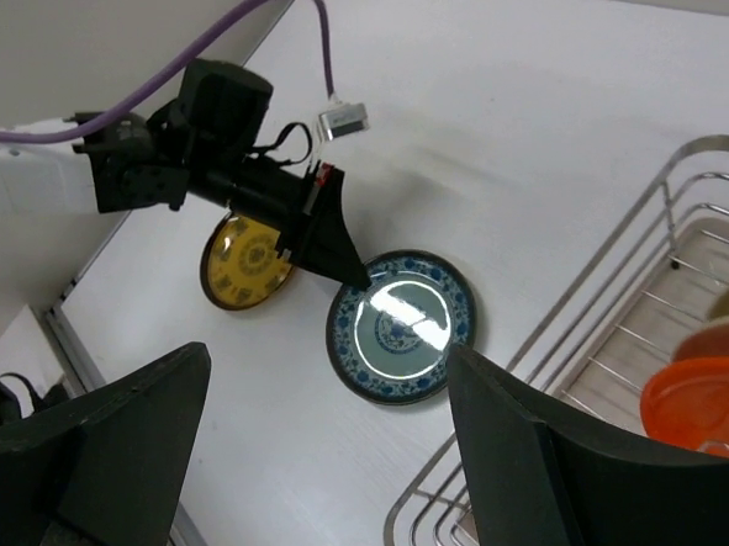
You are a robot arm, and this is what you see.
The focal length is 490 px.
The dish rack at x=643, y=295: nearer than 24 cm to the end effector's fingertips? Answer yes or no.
no

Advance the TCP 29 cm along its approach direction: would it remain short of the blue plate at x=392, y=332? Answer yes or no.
no

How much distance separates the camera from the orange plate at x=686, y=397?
about 24.9 cm

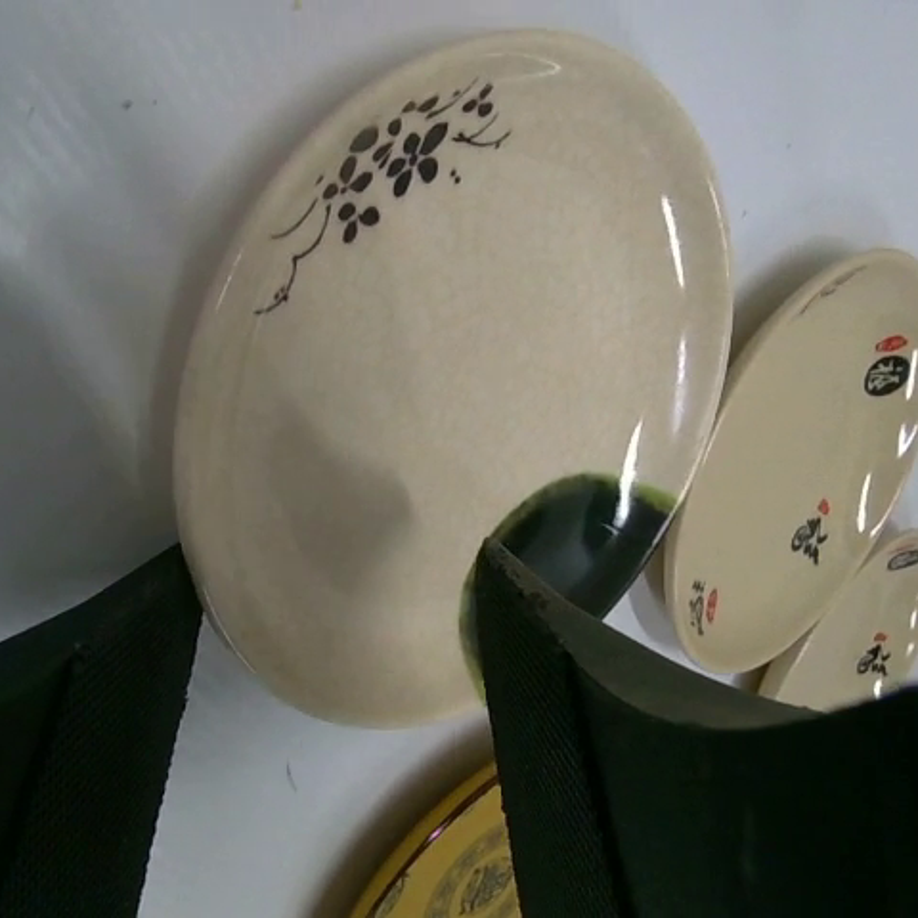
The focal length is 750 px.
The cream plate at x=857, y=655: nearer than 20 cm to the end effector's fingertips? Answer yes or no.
no

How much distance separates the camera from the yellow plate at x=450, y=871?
about 23.6 cm

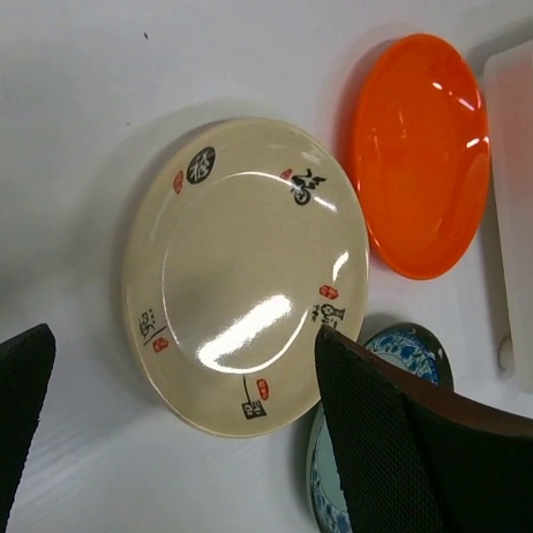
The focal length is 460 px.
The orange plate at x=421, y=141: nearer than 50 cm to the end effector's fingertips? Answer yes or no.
yes

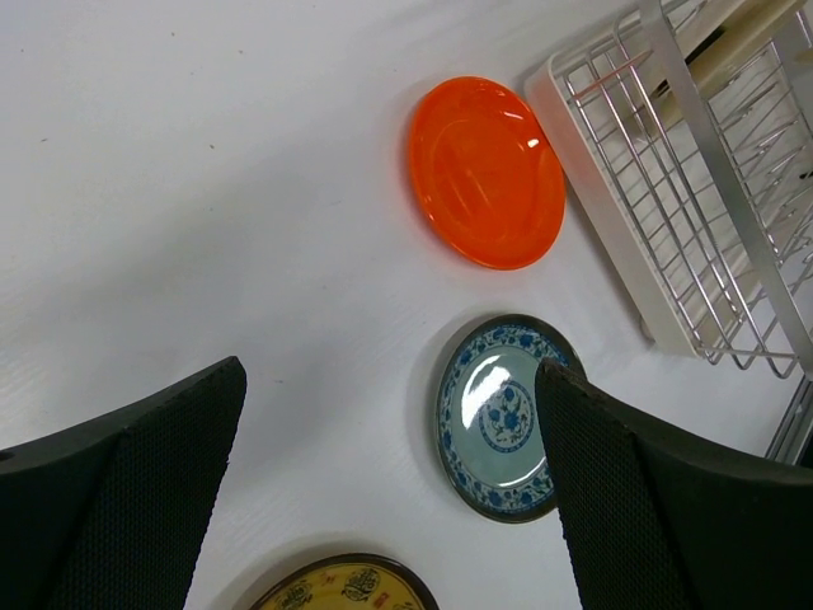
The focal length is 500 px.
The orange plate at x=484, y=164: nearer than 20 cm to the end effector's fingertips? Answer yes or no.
no

